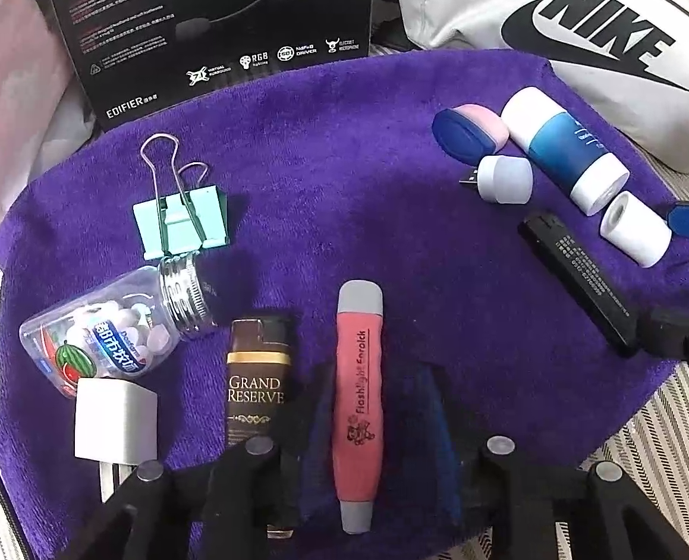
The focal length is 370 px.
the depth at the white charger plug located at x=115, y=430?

9.4 centimeters

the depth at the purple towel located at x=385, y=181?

17.5 centimeters

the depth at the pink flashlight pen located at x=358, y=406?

11.1 centimeters

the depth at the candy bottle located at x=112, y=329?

10.6 centimeters

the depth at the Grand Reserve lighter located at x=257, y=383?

11.8 centimeters

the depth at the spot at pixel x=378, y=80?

18.5 centimeters

